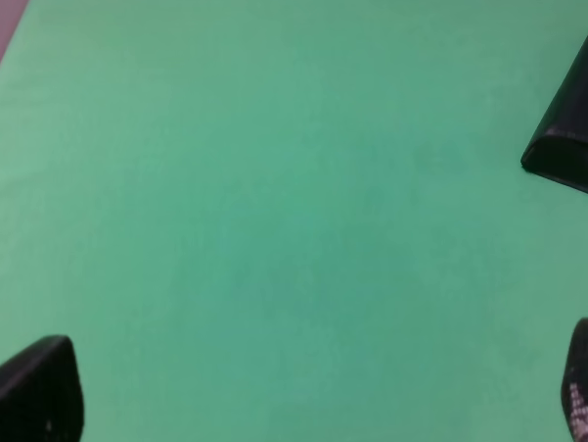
(1) I'm checking: the surface at [575, 379] further than 50 mm from the camera? Return a boolean.
Solution: true
(2) The black case at [572, 124] and the surface at [575, 379]: distance? In mm, please. Number only.
Solution: 333
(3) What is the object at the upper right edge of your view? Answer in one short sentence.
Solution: It is a smooth black object with rounded corners, only partly in view.
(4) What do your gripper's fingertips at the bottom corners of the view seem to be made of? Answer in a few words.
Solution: Black plastic or rubber
(5) In three-dimensional space, how far apart are the surface at [135, 188] and the surface at [72, 188]? In mm, please. Number only.
Solution: 43
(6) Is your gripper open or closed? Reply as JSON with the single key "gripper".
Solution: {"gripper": "open"}
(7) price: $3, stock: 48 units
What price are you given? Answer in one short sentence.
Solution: The price is $3.
